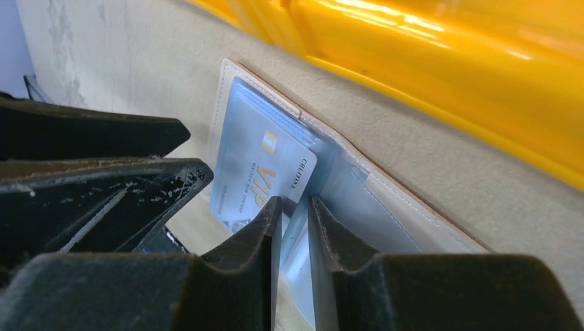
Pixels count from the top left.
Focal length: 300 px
> what's the side-to-side gap from the fingers to the card at 258,172
2.0 cm left
> How much farther forward along the gripper's pointing direction is the card at 258,172 than the fingertips?
1.9 cm
> Tell me the sideways offset of the holder at 413,214 relative to the end effector.
4.8 cm right
